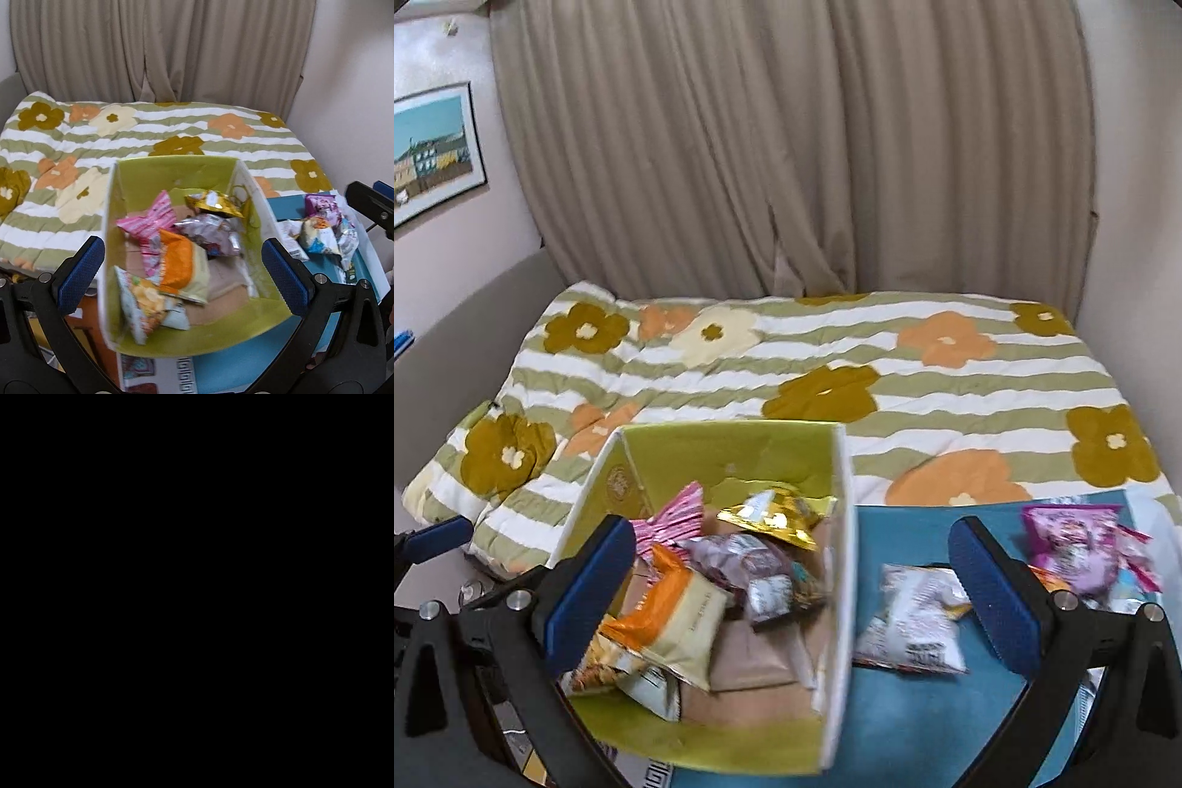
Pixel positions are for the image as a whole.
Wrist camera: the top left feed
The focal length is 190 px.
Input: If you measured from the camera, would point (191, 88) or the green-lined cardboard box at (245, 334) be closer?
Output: green-lined cardboard box at (245, 334)
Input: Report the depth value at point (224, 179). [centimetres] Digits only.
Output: 41.6
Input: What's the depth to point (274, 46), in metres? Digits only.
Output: 1.008
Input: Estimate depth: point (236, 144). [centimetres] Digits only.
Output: 99.9
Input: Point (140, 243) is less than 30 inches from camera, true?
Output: Yes
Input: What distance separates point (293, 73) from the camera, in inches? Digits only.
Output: 45.3
